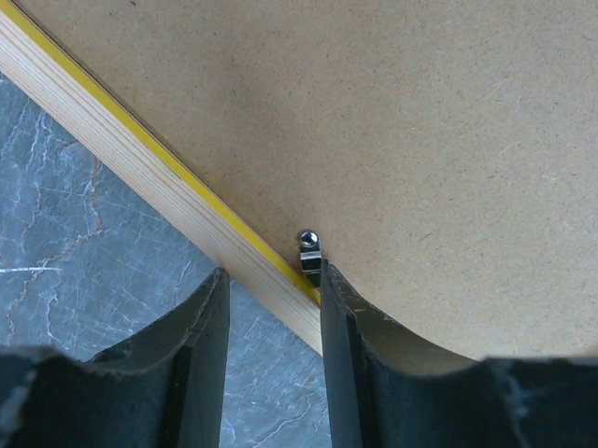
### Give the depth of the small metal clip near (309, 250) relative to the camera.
15.3 centimeters.

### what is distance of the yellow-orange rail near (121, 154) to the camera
13.9 centimeters.

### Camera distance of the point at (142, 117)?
13.6 centimeters.

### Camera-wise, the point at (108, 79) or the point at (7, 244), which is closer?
The point at (108, 79).

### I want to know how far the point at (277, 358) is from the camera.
18.5 centimeters.

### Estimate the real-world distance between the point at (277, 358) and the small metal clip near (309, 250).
6.2 centimeters.

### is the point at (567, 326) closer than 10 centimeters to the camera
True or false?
False.

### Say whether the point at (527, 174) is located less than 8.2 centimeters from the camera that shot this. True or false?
False.

